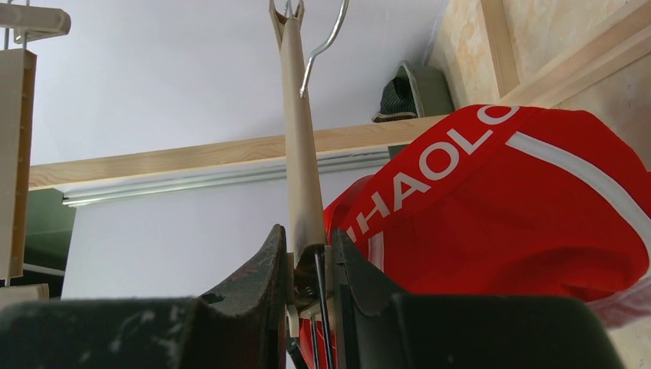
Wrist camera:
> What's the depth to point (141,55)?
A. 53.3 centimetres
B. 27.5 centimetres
A
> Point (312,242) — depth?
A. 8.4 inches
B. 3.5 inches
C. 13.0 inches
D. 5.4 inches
D
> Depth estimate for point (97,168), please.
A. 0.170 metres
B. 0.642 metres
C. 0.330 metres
C
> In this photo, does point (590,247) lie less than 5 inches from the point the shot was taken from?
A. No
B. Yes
A
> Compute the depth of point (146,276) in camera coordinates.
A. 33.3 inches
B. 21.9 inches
A
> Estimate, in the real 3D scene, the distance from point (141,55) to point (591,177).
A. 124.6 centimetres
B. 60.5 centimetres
B
